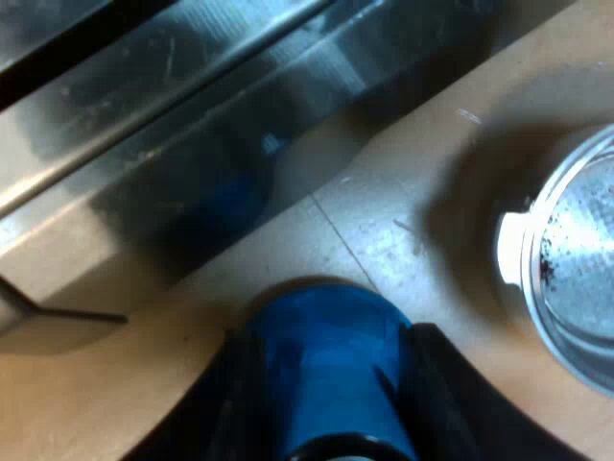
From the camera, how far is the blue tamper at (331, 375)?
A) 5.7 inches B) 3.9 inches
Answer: B)
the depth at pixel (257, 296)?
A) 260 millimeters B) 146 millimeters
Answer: B)
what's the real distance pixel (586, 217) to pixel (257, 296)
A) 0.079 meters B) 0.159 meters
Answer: A)
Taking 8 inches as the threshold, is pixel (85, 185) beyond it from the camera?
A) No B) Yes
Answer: A)
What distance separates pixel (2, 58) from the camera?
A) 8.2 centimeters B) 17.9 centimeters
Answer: A)
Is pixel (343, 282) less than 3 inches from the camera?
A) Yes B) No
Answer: B)
